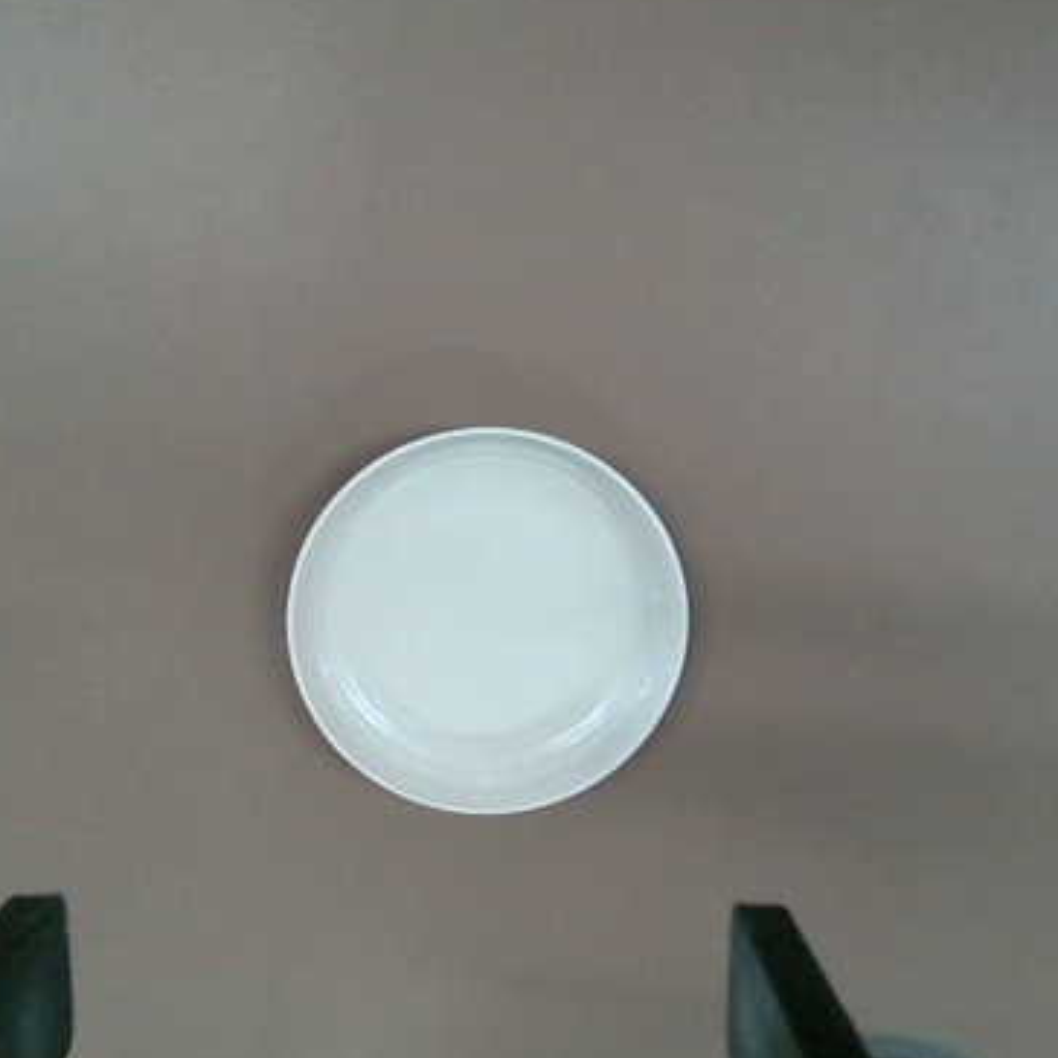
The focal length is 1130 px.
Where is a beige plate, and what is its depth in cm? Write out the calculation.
Pixel: (489, 623)
Opposite edges: (286, 622), (690, 622)
Size in pixels = 690 - 286 = 404 px
True size: about 20.1 cm
Depth = focal length * true size / size in pixels = 1130 * 20.1 / 404 = 56.2 cm
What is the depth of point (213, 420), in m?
0.56
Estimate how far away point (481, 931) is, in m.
0.61
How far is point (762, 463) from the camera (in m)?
0.57
